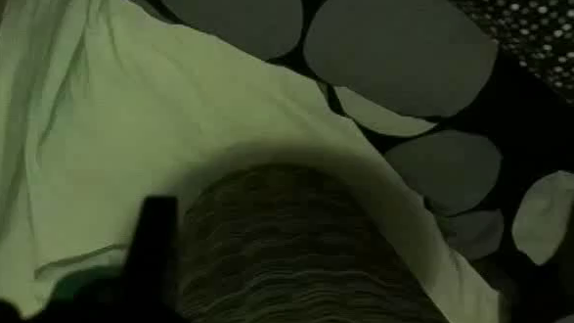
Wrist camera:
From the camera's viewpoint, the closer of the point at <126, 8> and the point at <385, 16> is the point at <385, 16>.
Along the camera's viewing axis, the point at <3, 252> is 27.8 in out.
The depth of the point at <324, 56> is 19.1 in.
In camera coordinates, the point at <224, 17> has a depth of 19.2 in.
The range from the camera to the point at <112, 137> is 25.2 in.
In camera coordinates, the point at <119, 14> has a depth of 23.4 in.
